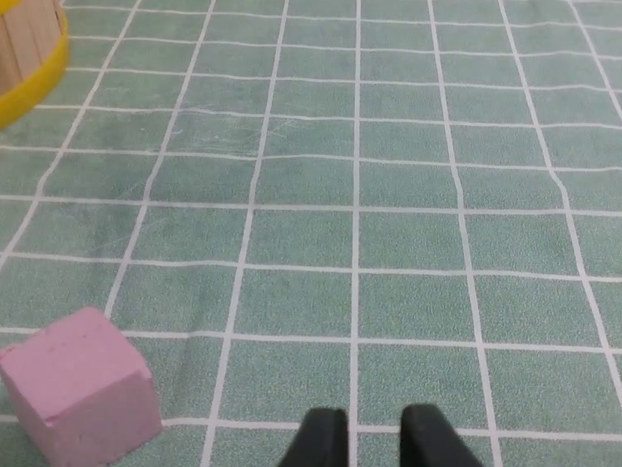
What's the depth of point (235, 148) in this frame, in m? 0.364 m
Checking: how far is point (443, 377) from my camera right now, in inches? 10.3 in
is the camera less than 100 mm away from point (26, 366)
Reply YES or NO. NO
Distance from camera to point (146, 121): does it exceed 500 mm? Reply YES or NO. NO
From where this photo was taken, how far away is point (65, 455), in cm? 21.0 cm
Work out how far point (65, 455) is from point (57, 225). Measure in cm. 13.3 cm
